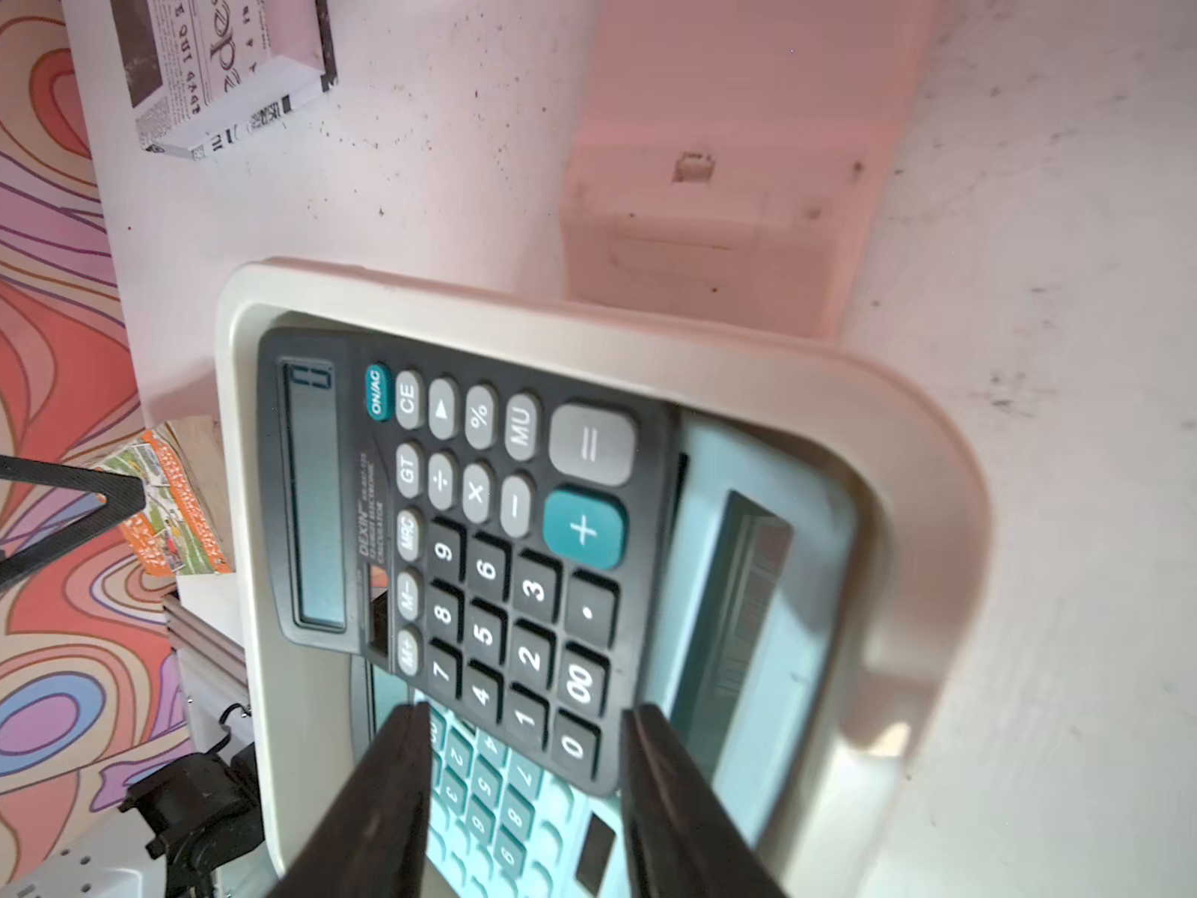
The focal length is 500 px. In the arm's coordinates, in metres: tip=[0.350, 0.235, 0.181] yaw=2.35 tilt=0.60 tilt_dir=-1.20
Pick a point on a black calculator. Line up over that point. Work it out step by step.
Black calculator: pixel (466, 484)
Spot straight below the gripper: (632, 616)
Error right in the picture ~ -0.052 m
Error up in the picture ~ 0.027 m
Picture right, in the arm's axes = (cos(yaw), sin(yaw)) = (cos(2.35), sin(2.35)) = (-0.703, 0.711)
Picture up, in the arm's axes = (-sin(yaw), cos(yaw)) = (-0.711, -0.703)
Move = error right * picture right + error up * picture up = -0.052 * (-0.703, 0.711) + 0.027 * (-0.711, -0.703) = (0.017, -0.056) m
Target = tip + move = (0.350, 0.235) + (0.017, -0.056) = (0.367, 0.179) m
Length of the move = sqrt(0.017**2 + (-0.056)**2) = 0.059 m
Lined up to begin with (within 0.02 m)? 0.059 >= 0.02, so no
